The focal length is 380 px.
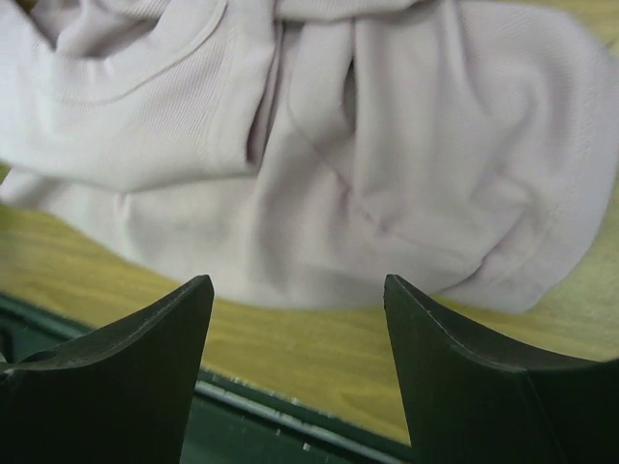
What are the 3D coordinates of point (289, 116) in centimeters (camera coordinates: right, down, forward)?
(-1.0, -5.2, 16.7)

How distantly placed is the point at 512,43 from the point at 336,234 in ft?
0.36

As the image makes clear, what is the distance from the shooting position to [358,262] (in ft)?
0.61

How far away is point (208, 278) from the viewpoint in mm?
143

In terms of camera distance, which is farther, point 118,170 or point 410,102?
point 118,170

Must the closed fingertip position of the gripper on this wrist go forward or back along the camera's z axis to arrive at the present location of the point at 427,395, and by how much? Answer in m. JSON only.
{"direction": "back", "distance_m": 0.055}

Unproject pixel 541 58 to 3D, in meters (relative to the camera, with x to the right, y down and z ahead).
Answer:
(0.089, -0.068, 0.145)

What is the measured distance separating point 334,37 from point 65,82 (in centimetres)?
15.6

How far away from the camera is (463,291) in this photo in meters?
0.17

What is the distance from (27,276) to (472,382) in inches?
15.12

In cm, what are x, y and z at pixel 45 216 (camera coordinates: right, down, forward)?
(-21.4, -1.5, 30.2)

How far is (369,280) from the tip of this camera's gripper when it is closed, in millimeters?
48

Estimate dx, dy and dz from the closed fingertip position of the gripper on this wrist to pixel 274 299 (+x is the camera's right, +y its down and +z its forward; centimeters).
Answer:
(-1.5, 1.7, 6.3)

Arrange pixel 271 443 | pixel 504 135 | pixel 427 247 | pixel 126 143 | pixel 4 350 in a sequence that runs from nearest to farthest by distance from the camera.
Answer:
pixel 504 135, pixel 427 247, pixel 126 143, pixel 271 443, pixel 4 350

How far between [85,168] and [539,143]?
8.85 inches

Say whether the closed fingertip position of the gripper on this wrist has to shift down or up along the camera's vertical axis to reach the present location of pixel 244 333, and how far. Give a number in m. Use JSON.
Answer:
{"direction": "down", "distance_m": 0.045}

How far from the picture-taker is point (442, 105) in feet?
0.52

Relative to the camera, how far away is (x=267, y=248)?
0.21m

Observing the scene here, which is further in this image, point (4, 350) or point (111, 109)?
point (4, 350)

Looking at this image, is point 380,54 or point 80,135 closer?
point 380,54

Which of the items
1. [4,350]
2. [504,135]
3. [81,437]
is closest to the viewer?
[81,437]

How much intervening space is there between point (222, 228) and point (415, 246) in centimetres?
10.7

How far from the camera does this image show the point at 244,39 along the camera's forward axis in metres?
0.17

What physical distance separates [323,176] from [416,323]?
105 millimetres

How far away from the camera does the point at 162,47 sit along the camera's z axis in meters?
0.18

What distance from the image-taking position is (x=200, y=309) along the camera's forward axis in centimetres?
13.1

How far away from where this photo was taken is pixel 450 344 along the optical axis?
8.0cm
